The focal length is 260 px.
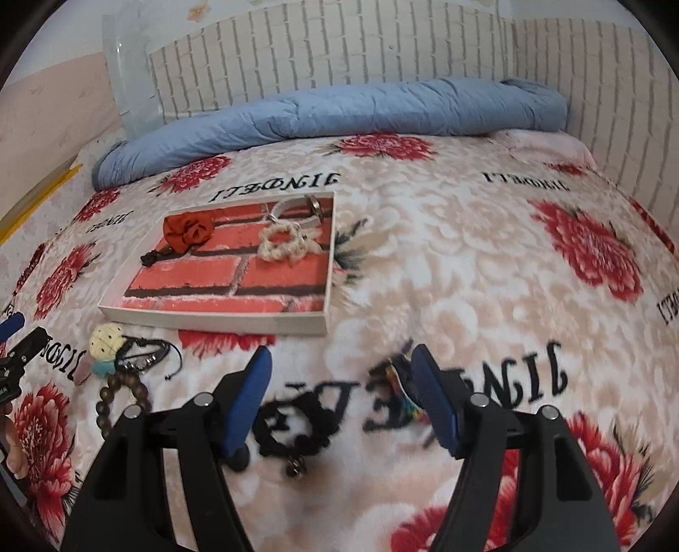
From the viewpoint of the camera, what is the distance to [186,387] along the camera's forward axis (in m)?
0.210

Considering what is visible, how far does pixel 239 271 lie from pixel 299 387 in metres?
0.178

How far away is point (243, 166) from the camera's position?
0.619 m

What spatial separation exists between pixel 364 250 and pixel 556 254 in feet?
0.964

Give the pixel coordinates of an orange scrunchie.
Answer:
(189, 231)

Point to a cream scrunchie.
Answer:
[283,242]

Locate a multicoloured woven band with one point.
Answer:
(403, 387)

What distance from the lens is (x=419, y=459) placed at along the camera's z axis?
0.505 feet

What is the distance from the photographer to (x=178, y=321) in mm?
242

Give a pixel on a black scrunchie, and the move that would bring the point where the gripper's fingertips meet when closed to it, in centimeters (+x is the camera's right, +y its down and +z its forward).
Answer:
(293, 429), offset (-3.9, 8.4, 5.3)

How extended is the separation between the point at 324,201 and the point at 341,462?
1.160 ft

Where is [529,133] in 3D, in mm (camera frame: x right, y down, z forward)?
(617, -475, 586)

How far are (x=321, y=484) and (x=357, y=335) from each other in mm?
141

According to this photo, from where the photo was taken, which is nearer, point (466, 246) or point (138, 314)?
point (138, 314)

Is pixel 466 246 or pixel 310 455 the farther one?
pixel 466 246

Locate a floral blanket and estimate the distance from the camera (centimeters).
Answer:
(467, 254), 30.5 centimeters

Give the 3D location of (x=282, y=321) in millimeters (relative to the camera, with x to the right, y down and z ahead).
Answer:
(-53, 39, 233)

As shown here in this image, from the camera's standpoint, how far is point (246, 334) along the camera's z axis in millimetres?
254

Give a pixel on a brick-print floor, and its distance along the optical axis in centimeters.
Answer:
[189,271], 32.7 centimeters

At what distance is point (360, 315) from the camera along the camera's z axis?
0.263 m

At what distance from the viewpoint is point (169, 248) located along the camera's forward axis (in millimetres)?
367

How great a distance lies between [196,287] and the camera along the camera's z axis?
0.304m

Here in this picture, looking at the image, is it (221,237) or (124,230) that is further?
(124,230)
